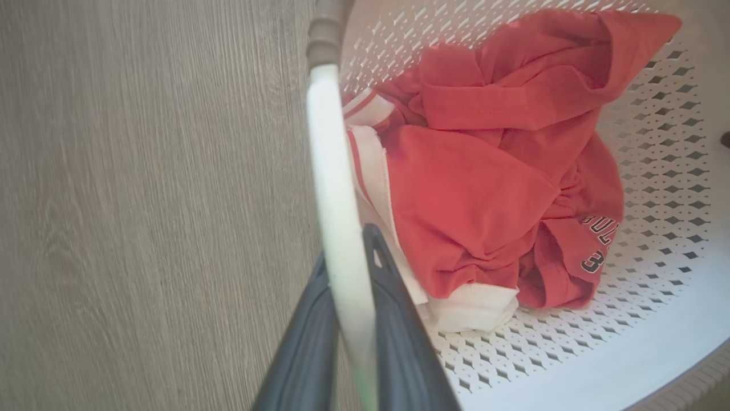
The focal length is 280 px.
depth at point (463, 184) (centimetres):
18.9
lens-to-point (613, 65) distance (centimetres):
16.4
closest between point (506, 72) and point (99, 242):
point (506, 72)
